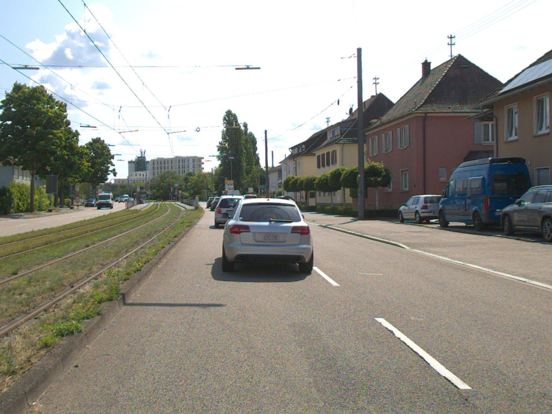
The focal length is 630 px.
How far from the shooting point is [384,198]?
4997 centimetres

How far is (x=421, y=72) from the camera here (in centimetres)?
5153

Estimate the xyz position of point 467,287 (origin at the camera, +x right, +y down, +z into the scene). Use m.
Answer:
(3.31, 1.32, 11.06)

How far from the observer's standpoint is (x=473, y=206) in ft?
87.1

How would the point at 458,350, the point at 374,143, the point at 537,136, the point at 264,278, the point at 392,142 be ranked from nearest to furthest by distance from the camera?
the point at 458,350
the point at 264,278
the point at 537,136
the point at 392,142
the point at 374,143

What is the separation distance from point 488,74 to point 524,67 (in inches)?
604

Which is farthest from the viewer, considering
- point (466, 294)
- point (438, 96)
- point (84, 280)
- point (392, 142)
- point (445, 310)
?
point (392, 142)

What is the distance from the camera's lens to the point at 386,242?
70.3 feet

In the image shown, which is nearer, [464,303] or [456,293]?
[464,303]

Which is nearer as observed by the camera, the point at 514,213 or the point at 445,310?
the point at 445,310

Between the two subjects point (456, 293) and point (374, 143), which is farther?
point (374, 143)

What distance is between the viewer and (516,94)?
94.1 ft

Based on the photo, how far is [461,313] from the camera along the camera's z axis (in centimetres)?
861

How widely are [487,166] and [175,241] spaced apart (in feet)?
43.7

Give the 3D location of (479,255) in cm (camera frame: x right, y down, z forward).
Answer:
(534, 120, 1686)

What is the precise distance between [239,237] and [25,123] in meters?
55.7

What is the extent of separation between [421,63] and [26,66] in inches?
1200

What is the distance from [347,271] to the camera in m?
13.1

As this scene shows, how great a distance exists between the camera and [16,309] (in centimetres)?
811

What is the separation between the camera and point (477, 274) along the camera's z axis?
13015 millimetres

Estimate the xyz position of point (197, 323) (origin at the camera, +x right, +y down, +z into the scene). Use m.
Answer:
(-0.96, 1.35, 7.60)

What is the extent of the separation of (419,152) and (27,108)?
3690 centimetres

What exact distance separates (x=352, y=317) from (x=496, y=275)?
592 cm
